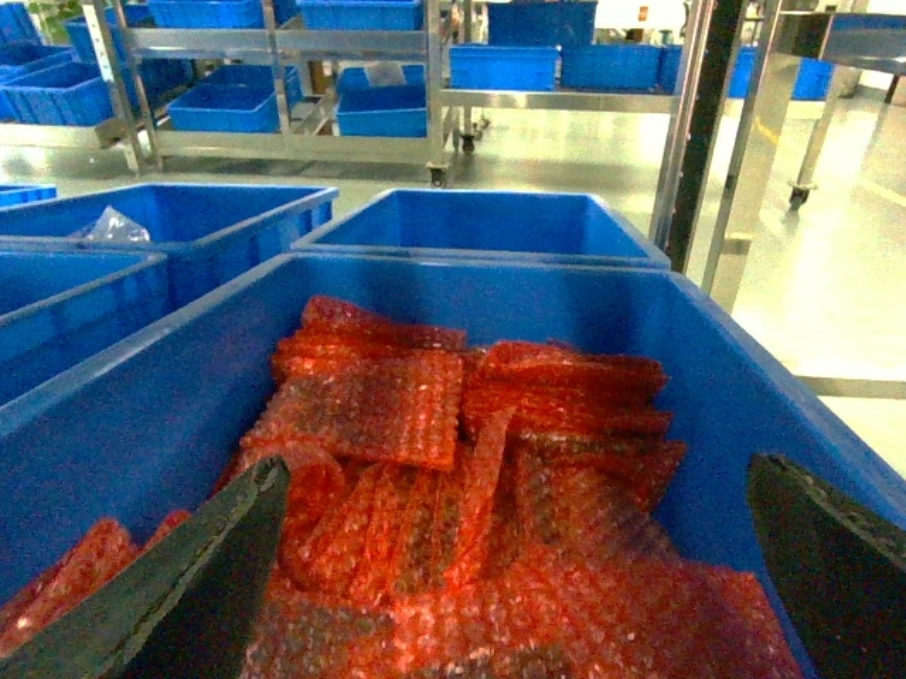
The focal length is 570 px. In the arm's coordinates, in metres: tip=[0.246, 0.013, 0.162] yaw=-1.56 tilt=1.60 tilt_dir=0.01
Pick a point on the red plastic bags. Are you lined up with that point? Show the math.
Red plastic bags: at (467, 483)
Where the gripper would land if lowered straight down: below the image
Error right in the image ~ -0.007 m
Error up in the image ~ 0.172 m
Image right, in the arm's axes = (cos(yaw), sin(yaw)) = (cos(-1.56), sin(-1.56)) = (0.011, -1.000)
Image up, in the arm's axes = (-sin(yaw), cos(yaw)) = (1.000, 0.011)
Move = error right * image right + error up * image up = -0.007 * (0.011, -1.000) + 0.172 * (1.000, 0.011) = (0.172, 0.009) m
Goal = tip + move = (0.246, 0.013) + (0.172, 0.009) = (0.418, 0.022) m
Length of the move = sqrt(0.172**2 + 0.009**2) = 0.172 m
Lined up (within 0.02 m)? 0.172 >= 0.02, so no
